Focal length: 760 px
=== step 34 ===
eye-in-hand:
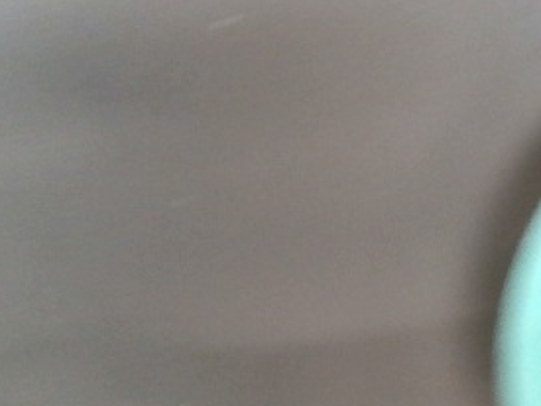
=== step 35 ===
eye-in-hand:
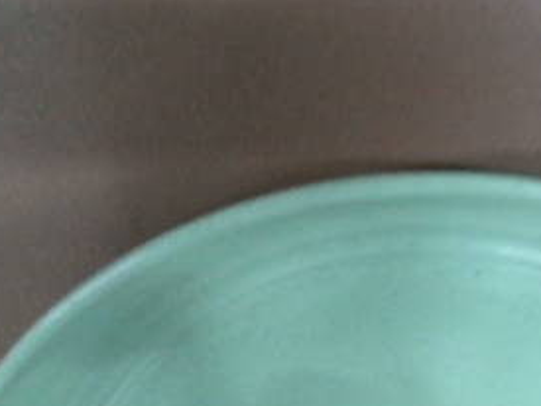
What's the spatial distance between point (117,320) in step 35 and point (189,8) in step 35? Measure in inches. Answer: approximately 2.3 inches
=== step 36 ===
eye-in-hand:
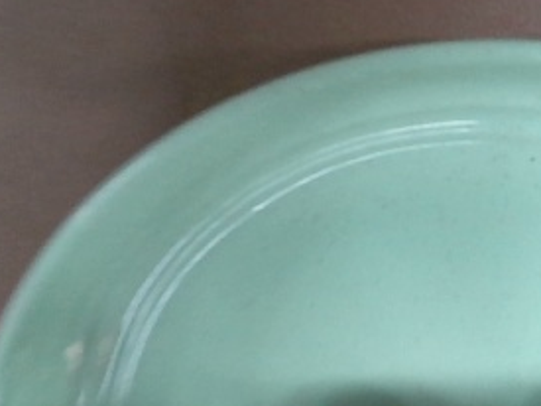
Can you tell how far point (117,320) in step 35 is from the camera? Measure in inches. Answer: approximately 5.6 inches
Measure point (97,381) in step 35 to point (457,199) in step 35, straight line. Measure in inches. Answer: approximately 3.1 inches
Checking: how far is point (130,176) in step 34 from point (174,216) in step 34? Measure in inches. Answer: approximately 0.6 inches
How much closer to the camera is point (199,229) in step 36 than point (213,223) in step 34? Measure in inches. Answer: 3.0 inches
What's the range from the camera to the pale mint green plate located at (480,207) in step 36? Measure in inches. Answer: approximately 5.6 inches
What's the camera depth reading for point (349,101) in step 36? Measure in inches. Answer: approximately 5.1 inches
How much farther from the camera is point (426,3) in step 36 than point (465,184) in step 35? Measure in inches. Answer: 0.8 inches
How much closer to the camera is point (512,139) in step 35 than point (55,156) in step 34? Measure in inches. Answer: 3.6 inches
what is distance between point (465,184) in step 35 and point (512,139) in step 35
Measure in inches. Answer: approximately 1.1 inches
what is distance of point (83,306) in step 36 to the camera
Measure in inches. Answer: approximately 5.9 inches
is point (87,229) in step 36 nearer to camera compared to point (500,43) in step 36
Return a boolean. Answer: false
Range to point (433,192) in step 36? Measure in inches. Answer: approximately 5.7 inches
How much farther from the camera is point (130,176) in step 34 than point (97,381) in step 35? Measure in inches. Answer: 2.9 inches
